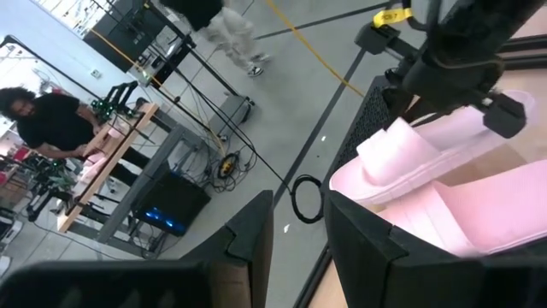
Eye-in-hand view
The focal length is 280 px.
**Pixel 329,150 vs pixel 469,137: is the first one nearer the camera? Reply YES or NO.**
NO

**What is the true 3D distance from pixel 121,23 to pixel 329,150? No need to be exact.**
Approximately 1.9 metres

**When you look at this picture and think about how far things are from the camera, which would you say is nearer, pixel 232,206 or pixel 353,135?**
Pixel 353,135

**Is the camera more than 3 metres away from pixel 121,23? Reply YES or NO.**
NO

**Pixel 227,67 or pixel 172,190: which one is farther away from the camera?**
Pixel 227,67

